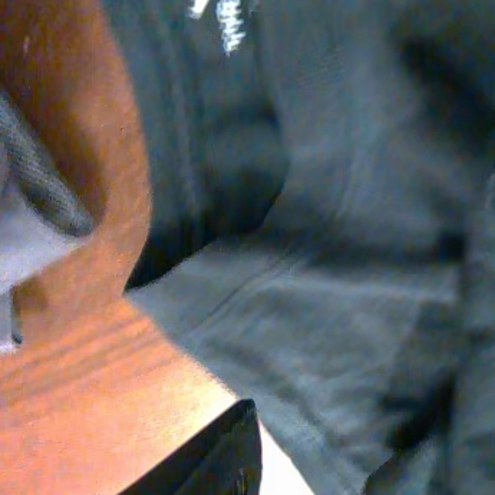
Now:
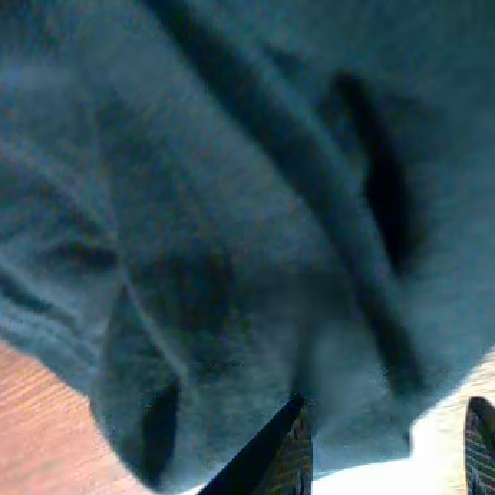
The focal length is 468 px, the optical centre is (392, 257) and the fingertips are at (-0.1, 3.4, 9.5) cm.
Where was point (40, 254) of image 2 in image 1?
[352, 388]
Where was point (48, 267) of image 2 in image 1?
[354, 399]
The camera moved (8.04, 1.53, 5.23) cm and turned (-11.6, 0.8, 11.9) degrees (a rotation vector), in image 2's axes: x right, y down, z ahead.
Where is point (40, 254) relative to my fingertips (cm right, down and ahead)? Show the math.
In image 1: (352, 388)
Lens distortion: small
With the camera's turn undone = (352, 388) rotated by (11.6, -0.8, -11.9) degrees = (364, 297)
Parallax in x = 364 - 40 = 324 px
Pixels from centre = 364 - 392 = -28 px
Depth = (focal length × move right - pixels from centre × move ahead) / parallax = (468 × 8.04 - (-28) × 5.23) / 324 = (3762.72 - (-146.44)) / 324 = 3909.16 / 324 = 12.1 cm
Right of the camera = (x - centre x) × depth / focal length = (40 - 392) × 12.1 / 468 = -9.1 cm
Down from the camera = (y - centre y) × depth / focal length = (254 - 257) × 12.1 / 468 = -0.1 cm
Offset = (right, down, depth) - fingertips = (-9.1, -0.1, 12.1) - (-0.1, 3.4, 9.5) = (-9.0, -3.5, 2.6) cm
Between the fingers? no
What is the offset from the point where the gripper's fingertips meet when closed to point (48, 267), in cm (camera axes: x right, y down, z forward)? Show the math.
In image 1: (354, 399)
Lens distortion: small
With the camera's turn undone = (354, 399) rotated by (11.6, -0.8, -11.9) degrees = (368, 306)
Parallax in x = 368 - 48 = 320 px
Pixels from centre = 368 - 392 = -24 px
Depth = (focal length × move right - pixels from centre × move ahead) / parallax = (468 × 8.04 - (-24) × 5.23) / 320 = (3762.72 - (-125.52)) / 320 = 3888.24 / 320 = 12.2 cm
Right of the camera = (x - centre x) × depth / focal length = (48 - 392) × 12.2 / 468 = -9.0 cm
Down from the camera = (y - centre y) × depth / focal length = (267 - 257) × 12.2 / 468 = 0.3 cm
Offset = (right, down, depth) - fingertips = (-9.0, 0.3, 12.2) - (-0.1, 3.4, 9.5) = (-8.9, -3.1, 2.7) cm
Between the fingers? no
